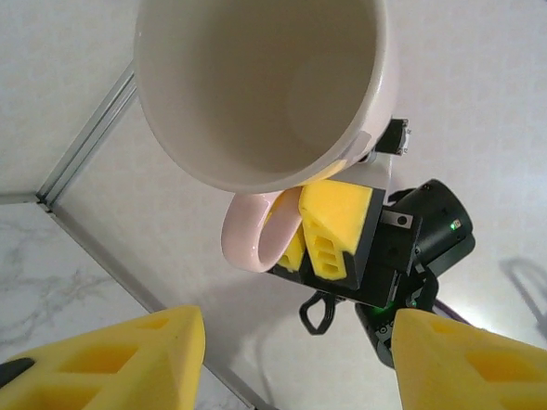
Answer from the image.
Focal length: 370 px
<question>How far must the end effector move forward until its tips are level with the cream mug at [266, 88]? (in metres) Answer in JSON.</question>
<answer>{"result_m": 0.105}</answer>
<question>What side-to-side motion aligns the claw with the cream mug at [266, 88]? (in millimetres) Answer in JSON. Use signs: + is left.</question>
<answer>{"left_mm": 16}</answer>
